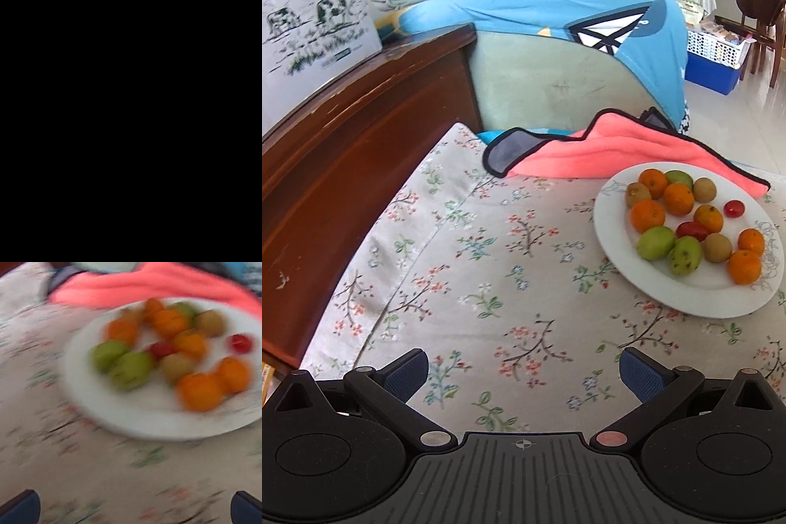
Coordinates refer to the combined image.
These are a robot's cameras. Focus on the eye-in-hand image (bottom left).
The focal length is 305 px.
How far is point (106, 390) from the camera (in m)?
0.246
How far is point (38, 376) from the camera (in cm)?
27.9
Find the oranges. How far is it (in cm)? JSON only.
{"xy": [200, 391], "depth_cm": 20.7}
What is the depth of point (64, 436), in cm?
22.7
